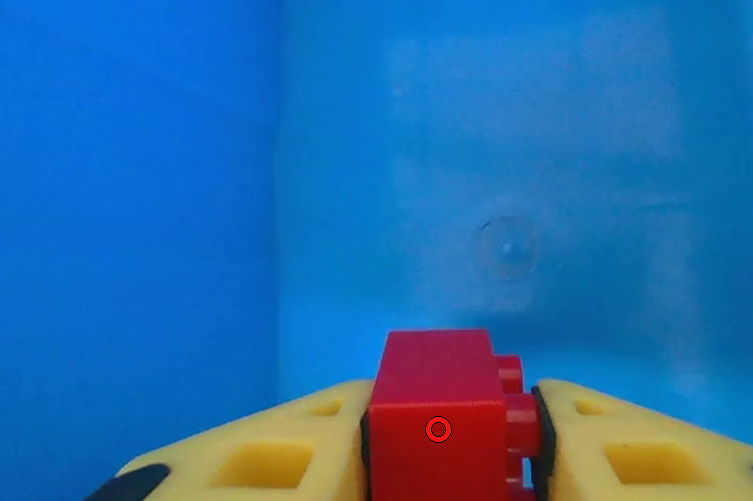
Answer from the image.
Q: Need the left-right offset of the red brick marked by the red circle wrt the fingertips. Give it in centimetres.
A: Left 0.3 cm
